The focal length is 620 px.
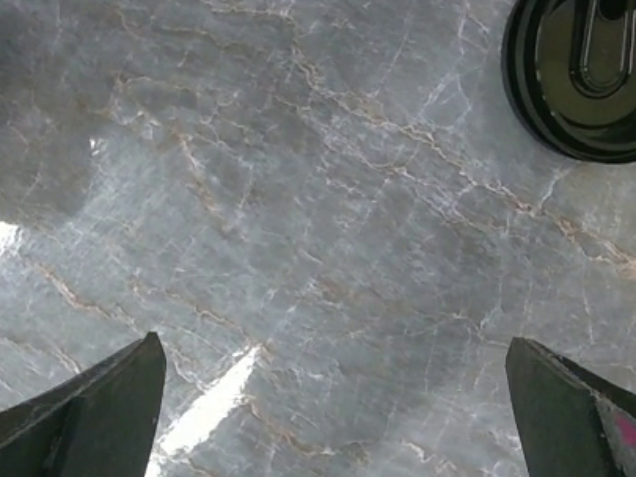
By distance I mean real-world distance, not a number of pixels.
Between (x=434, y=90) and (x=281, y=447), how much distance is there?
18.3 centimetres

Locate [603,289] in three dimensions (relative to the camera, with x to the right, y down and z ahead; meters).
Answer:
(0.137, 0.024, 0.287)

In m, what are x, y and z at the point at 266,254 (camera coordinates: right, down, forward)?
(-0.024, 0.008, 0.287)

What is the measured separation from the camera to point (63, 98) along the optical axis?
28.2 centimetres

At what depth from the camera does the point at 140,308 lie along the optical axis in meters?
0.29

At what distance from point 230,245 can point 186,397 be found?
7.6 centimetres

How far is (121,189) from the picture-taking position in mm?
285

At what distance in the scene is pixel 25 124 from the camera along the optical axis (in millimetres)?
283

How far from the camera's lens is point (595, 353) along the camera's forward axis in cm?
29.0

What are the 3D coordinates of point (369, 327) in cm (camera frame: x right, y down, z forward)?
(2.5, 4.2, 28.9)

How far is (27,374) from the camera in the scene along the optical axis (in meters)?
0.29

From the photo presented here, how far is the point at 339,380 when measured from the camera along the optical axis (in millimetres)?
291

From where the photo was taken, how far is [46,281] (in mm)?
288

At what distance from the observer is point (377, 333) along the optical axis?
0.949 feet

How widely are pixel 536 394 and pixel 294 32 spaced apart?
20.6 centimetres

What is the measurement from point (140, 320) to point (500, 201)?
6.97 inches

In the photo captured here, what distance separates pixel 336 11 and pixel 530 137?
0.10 metres

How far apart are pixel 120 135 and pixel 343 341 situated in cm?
13.9
